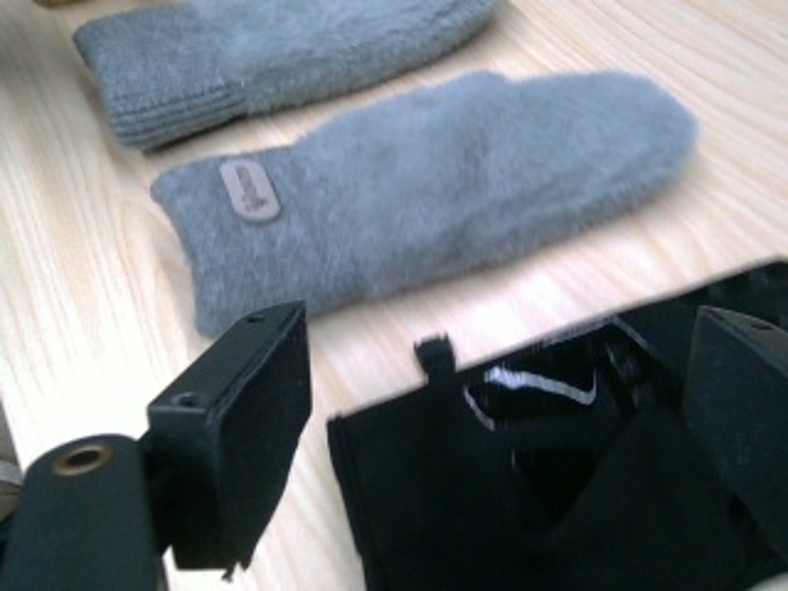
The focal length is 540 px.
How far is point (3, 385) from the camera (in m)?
0.196
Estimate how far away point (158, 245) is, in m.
0.232
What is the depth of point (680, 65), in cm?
29.5
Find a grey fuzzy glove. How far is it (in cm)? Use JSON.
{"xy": [461, 173], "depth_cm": 21.1}
